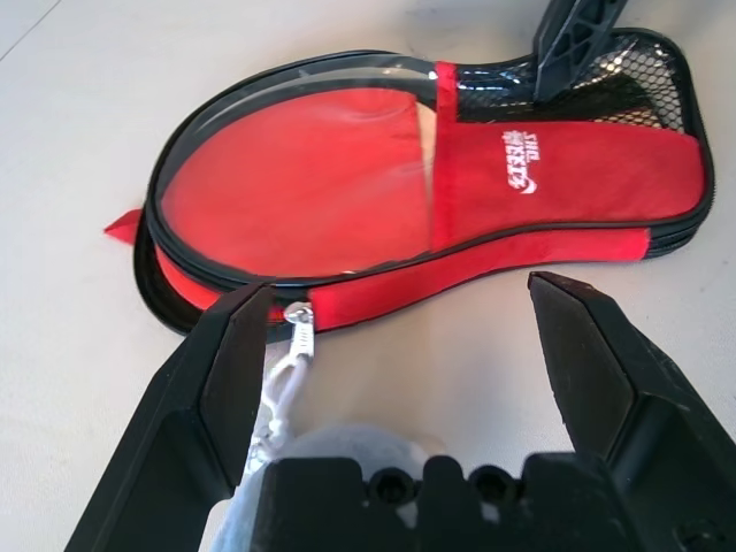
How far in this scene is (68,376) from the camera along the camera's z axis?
221mm

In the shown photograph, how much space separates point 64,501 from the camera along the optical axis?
19.1cm

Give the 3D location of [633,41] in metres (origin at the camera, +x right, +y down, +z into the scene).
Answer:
(0.139, -0.124, 0.237)

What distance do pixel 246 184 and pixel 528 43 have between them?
0.202 meters

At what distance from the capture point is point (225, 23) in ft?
1.165

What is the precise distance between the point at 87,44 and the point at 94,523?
0.428 metres

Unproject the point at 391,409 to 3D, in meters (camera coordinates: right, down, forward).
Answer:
(0.010, 0.056, 0.192)

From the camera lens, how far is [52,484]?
0.196 m

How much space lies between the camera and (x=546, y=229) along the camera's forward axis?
7.66 inches

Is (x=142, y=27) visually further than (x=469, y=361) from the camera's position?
Yes

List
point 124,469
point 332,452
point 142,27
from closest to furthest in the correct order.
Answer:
point 124,469
point 332,452
point 142,27

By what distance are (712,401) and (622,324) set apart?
4.84 inches

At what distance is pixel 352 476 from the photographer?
64mm

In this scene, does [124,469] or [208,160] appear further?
[208,160]

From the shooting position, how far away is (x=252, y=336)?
10.9 centimetres

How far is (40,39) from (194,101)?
19.2 cm

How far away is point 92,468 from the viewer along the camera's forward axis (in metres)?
0.197

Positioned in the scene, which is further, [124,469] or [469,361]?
[469,361]

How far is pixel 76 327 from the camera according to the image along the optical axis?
0.771ft

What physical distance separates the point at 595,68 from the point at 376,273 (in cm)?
16.7

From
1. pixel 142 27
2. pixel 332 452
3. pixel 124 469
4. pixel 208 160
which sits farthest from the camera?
pixel 142 27

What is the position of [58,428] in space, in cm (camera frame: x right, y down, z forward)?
(-14.3, 6.9, 20.8)

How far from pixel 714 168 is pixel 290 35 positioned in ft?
0.932
